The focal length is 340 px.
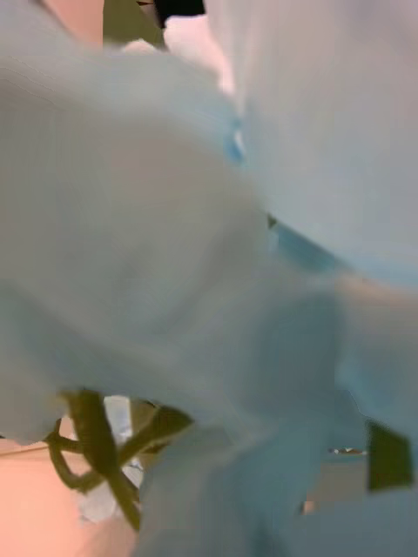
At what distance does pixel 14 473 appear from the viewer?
1.375ft

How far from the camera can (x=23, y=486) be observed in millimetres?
407

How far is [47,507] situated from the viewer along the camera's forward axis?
0.388 m

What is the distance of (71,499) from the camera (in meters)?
0.388

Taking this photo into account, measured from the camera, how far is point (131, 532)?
35.7 cm

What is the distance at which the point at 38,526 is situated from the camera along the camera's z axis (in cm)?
37.8

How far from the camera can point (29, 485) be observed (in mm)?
406

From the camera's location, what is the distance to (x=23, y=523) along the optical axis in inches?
15.08

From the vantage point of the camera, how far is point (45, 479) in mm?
407
